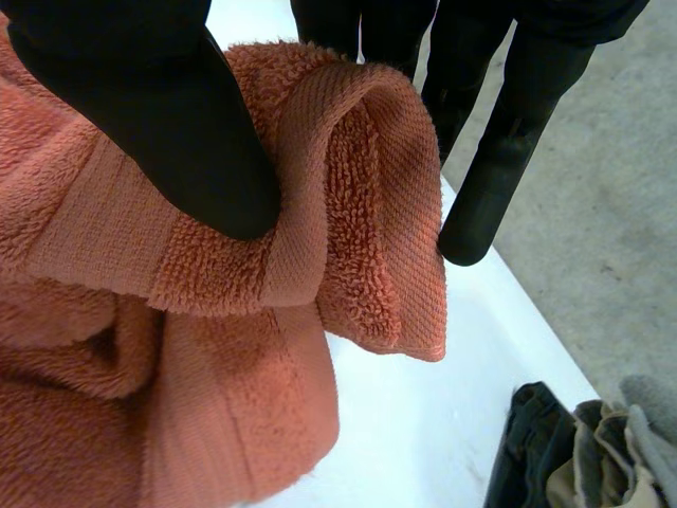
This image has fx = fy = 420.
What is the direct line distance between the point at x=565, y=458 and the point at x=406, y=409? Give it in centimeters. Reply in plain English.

The point at x=406, y=409 lies at a distance from the point at x=565, y=458 of about 12.3 cm.

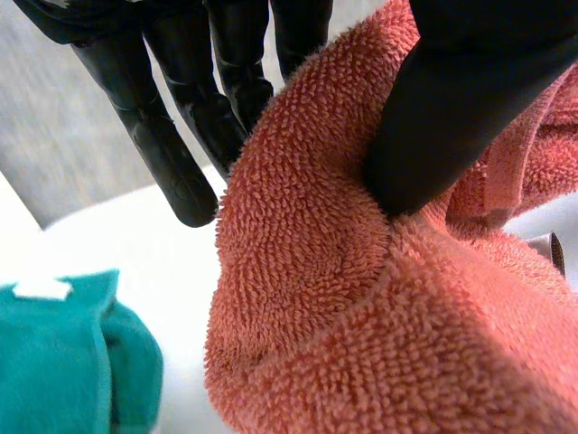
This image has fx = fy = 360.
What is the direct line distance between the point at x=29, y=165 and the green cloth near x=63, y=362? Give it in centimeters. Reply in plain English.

The green cloth near x=63, y=362 lies at a distance from the point at x=29, y=165 of about 46.6 cm.

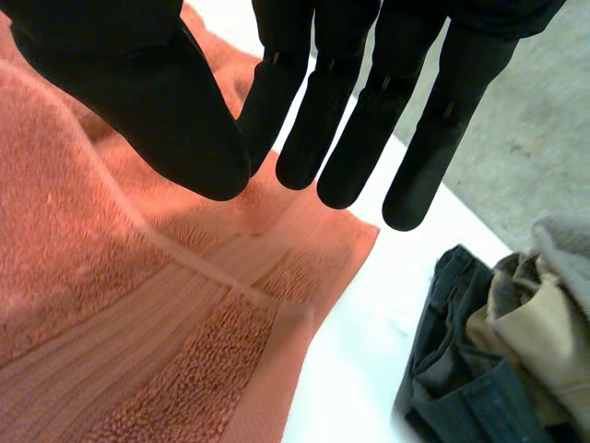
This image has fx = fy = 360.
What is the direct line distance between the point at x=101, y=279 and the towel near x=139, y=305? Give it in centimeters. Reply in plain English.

The towel near x=139, y=305 lies at a distance from the point at x=101, y=279 of about 2.0 cm.

